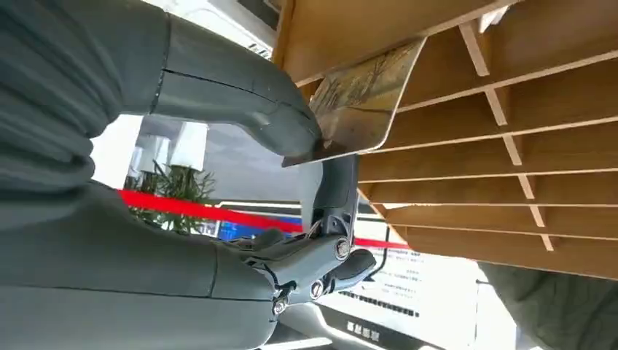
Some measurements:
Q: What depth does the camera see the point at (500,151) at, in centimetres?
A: 15.5
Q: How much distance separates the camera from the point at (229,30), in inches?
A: 7.6
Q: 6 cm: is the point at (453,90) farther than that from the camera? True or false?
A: true
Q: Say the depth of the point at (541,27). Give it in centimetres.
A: 10.8
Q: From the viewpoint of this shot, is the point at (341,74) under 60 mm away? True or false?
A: false
